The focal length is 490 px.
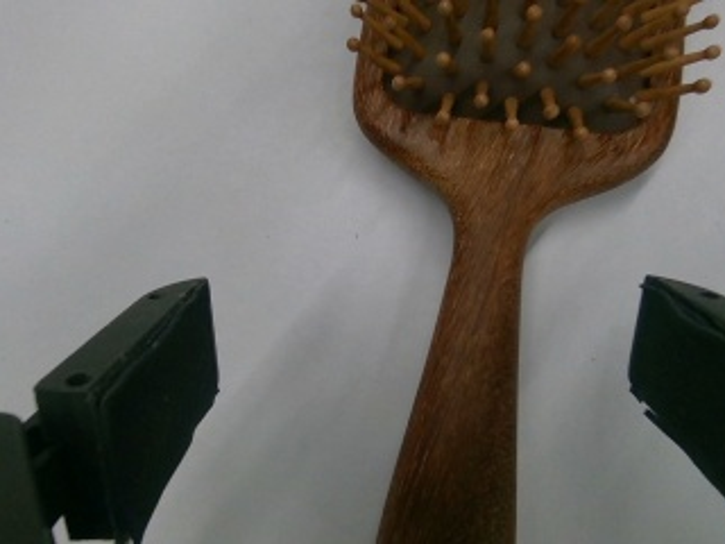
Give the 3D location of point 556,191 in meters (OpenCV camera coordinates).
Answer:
(0.047, -0.019, 0.118)

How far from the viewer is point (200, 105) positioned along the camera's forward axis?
151 millimetres

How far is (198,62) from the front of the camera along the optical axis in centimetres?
15.4

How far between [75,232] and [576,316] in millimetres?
143

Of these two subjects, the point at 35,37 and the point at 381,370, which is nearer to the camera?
the point at 381,370

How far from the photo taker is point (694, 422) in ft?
0.257

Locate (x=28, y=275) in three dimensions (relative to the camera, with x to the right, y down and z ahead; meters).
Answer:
(-0.098, 0.001, 0.145)

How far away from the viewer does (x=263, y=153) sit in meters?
0.145

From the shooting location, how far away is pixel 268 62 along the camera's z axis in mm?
152

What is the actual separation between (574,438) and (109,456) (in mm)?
103

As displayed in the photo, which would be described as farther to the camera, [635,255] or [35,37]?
[35,37]

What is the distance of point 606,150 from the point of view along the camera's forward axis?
11.8cm

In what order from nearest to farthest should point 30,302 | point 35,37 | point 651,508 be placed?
1. point 651,508
2. point 30,302
3. point 35,37

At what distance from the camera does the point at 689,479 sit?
114mm

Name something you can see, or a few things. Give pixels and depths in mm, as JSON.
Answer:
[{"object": "handle", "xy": [463, 384], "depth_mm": 109}]

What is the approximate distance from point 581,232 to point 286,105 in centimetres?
9.2

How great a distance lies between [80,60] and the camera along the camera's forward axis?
159 mm

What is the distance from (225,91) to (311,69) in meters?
0.027
